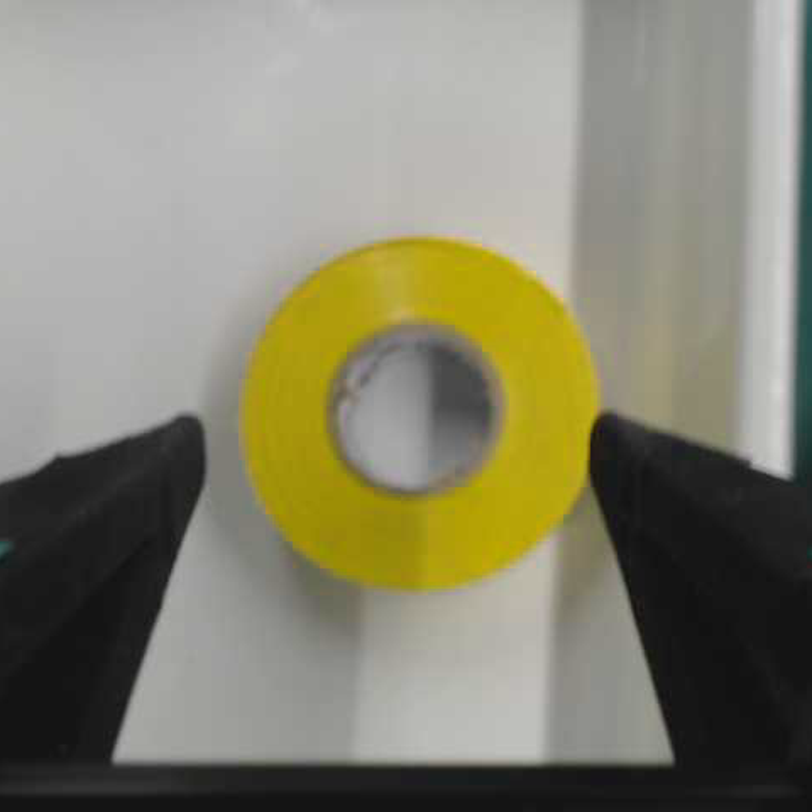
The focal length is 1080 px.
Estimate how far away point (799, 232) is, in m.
0.234
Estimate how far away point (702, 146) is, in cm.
21.7
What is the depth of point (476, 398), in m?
0.225
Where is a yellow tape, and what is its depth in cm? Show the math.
Pixel: (416, 413)
Opposite edges: (420, 239), (420, 587)
Span in pixels = 587 - 239 = 348 px
Actual span ≈ 7.1 cm
Depth = focal length * actual span / span in pixels = 1080 * 7.1 / 348 = 22.0 cm
